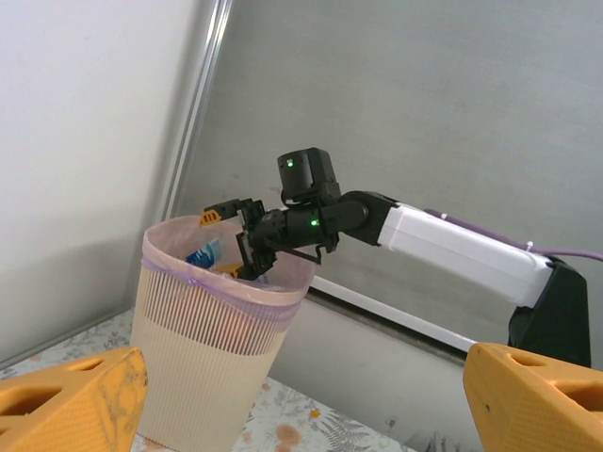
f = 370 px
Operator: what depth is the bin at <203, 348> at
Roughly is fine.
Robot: roughly 49 centimetres
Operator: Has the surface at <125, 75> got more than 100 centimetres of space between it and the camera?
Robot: nope
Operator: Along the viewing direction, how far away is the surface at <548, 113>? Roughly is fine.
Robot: roughly 68 centimetres
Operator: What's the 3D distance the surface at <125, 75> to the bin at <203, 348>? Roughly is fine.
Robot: roughly 52 centimetres
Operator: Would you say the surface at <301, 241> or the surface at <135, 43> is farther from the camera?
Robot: the surface at <135, 43>
